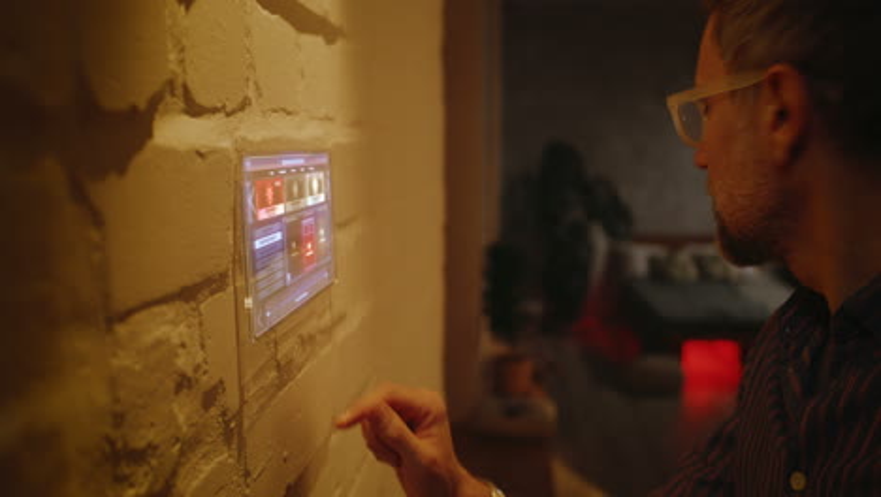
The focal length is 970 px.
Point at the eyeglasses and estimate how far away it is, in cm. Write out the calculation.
Position in the image: (697, 106)
Endpoints: (674, 125), (763, 72)
Size in pixels = √((763 - 674)² + (125 - 72)²) = 104 px
Physical size ≈ 7.5 cm
Depth = focal length × physical size / size in pixels = 970 × 7.5 / 104 = 70.0 cm
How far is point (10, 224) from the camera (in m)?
0.355
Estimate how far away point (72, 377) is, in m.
0.381
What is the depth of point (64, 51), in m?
0.370
